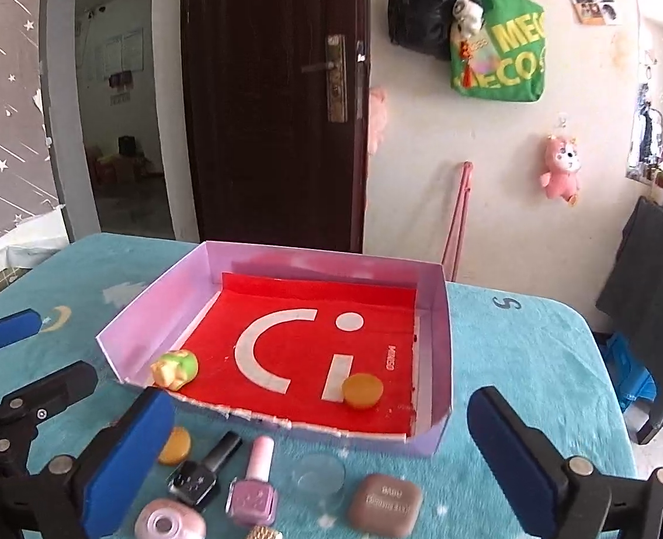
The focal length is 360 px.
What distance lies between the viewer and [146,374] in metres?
0.330

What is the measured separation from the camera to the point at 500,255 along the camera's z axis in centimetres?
131.9

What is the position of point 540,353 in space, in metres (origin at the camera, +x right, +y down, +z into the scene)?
(0.247, 0.096, 0.361)

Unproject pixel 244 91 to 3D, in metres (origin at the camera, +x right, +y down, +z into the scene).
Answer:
(-0.291, -0.610, 1.090)

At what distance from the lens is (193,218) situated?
159.9 centimetres

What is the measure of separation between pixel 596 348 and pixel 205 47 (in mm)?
1432

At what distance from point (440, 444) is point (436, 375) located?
2.65 inches

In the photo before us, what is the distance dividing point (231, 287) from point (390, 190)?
0.998m

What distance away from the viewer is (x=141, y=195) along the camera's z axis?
348.1cm

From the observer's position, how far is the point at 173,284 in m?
0.397

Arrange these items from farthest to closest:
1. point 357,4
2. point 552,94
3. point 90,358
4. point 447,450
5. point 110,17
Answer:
point 110,17, point 552,94, point 357,4, point 90,358, point 447,450

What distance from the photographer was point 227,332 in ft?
1.303

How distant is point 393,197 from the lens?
1.345 metres

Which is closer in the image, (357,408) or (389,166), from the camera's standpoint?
(357,408)

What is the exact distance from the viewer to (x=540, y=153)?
3.593 feet

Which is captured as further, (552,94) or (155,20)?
(155,20)

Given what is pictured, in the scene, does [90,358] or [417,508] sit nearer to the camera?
[417,508]

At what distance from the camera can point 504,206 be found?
4.024ft

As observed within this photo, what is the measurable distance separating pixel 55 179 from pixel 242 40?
163.4cm

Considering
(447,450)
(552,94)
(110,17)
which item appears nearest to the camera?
(447,450)

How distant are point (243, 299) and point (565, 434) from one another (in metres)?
0.404

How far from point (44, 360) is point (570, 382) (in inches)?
24.53

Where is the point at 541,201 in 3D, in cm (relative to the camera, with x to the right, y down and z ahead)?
(79.5, -26.2, 117.2)
